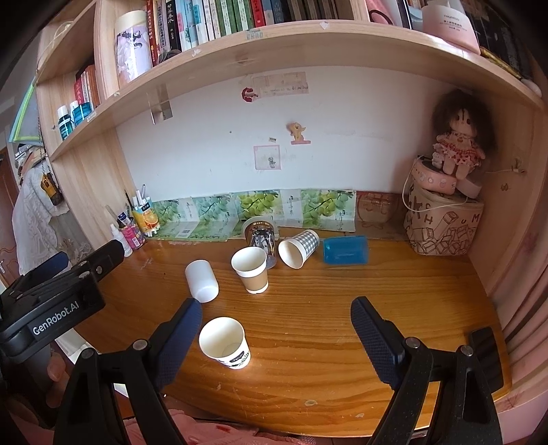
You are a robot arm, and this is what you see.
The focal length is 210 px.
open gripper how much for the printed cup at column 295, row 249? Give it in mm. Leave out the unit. 63
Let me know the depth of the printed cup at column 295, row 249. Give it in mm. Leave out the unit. 463
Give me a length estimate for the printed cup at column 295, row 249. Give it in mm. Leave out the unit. 101
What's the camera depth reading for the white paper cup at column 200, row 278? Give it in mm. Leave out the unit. 429
